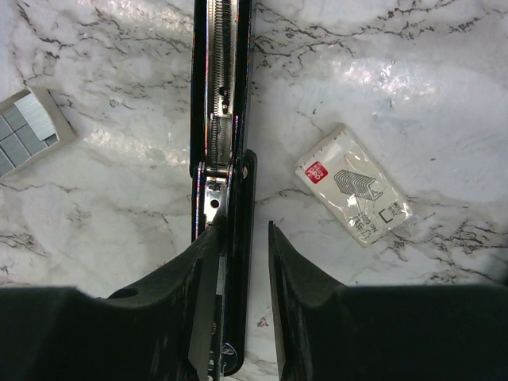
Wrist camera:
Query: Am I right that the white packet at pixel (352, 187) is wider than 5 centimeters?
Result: no
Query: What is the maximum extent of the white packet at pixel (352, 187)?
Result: Somewhere around 5.4 centimeters.
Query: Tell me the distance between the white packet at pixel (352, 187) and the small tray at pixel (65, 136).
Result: Straight line: 14.7 centimeters.
